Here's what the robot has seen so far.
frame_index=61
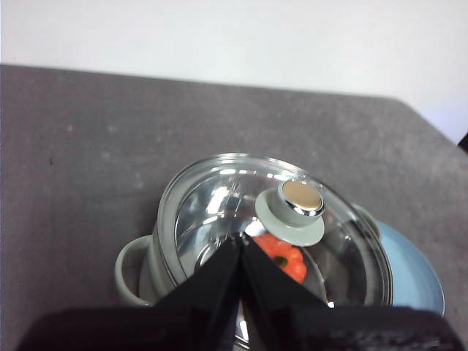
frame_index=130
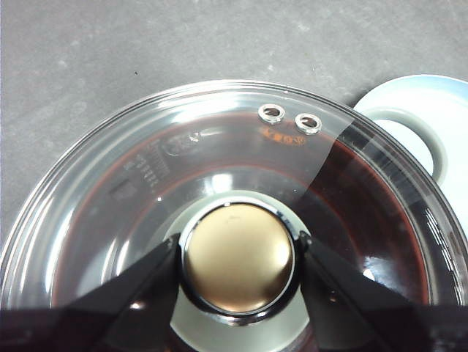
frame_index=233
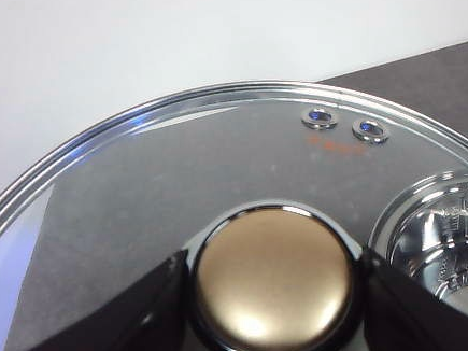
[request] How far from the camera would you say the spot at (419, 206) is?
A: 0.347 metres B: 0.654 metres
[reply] A
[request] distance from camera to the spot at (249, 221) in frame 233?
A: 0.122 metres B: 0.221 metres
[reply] A
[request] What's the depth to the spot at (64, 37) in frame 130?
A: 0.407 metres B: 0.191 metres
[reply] A
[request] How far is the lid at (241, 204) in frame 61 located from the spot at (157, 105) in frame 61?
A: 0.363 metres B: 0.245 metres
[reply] A
